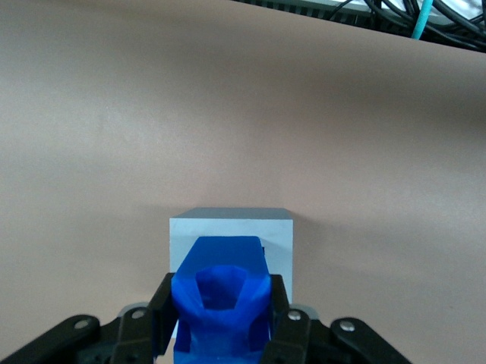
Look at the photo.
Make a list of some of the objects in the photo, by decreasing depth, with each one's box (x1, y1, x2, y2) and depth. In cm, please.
- black cable: [371, 0, 382, 30]; 29.9 cm
- black cable: [437, 14, 483, 32]; 29.3 cm
- light blue box: [169, 208, 293, 303]; 21.1 cm

